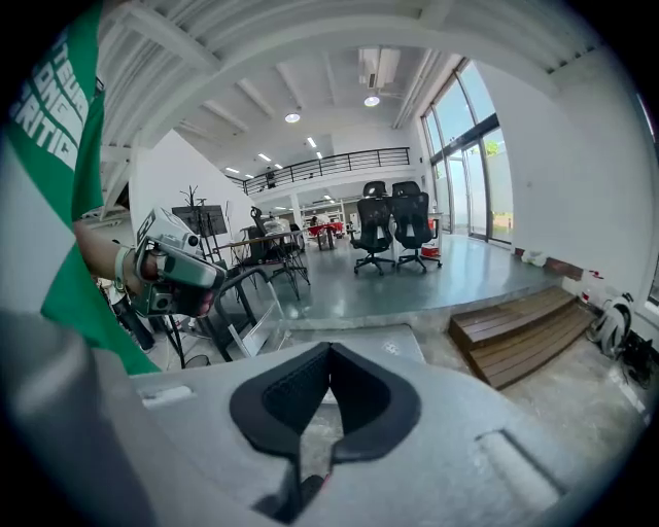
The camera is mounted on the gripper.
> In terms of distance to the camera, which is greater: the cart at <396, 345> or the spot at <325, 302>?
The spot at <325, 302>
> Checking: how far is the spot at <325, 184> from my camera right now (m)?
5.792 m
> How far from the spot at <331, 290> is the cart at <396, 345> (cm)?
97.5 cm
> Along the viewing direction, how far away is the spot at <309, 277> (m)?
2.384 m
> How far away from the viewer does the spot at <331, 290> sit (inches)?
71.1 in
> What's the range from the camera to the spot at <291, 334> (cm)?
131.4 cm
